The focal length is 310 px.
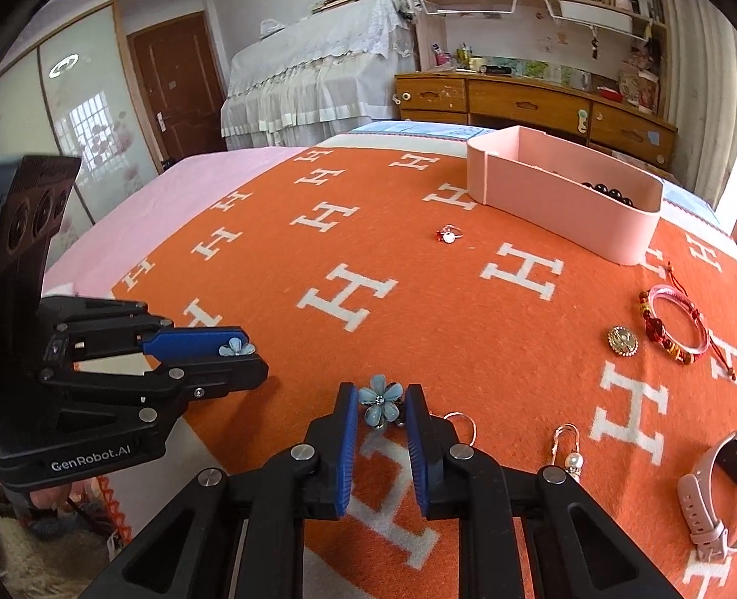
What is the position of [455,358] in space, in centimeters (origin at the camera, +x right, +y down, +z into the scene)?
(4.1, 2.8, 13.9)

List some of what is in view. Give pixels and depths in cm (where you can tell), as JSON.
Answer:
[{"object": "pink smartwatch", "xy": [724, 491]}, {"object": "gold brooch", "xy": [622, 341], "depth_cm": 11.9}, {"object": "red ring", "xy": [448, 235]}]

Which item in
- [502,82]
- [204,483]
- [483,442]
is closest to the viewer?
[204,483]

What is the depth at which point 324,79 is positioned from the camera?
1.242m

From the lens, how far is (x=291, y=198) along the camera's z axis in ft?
1.017

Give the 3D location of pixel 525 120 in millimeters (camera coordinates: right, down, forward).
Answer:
(590, -703, 915)

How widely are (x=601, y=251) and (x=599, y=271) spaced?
0.067 feet

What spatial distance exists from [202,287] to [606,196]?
0.304 m

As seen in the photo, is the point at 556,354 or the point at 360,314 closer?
the point at 556,354

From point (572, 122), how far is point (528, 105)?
0.598 ft

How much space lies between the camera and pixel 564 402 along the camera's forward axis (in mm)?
110

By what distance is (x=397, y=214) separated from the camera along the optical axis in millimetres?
245

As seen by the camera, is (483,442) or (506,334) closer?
(483,442)

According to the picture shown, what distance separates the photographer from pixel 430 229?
22.2 cm

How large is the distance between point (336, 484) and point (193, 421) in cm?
11.1

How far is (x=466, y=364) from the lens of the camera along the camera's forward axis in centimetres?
13.5

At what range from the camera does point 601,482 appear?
0.261 ft

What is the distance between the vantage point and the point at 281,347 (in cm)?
16.2
